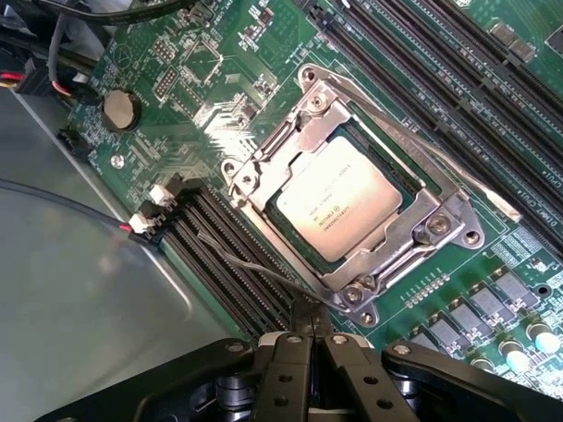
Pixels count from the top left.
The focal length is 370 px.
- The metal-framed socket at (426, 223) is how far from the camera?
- 144 millimeters
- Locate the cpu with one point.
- (338, 198)
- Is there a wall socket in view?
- no
